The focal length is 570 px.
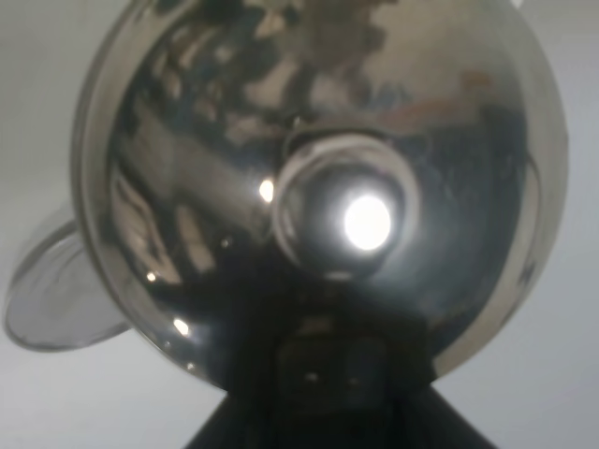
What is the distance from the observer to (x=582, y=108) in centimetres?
32.7

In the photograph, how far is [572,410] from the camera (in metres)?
0.475

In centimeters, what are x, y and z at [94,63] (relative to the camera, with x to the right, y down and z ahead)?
(-7.5, -5.8, 20.7)

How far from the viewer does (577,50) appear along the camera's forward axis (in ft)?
1.032

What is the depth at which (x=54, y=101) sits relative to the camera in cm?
21.5

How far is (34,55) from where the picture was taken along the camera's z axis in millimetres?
195

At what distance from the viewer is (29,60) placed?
19.5cm

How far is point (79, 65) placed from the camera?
8.19 inches

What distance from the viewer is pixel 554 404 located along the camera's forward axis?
0.464m

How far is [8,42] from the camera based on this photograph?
0.186 meters
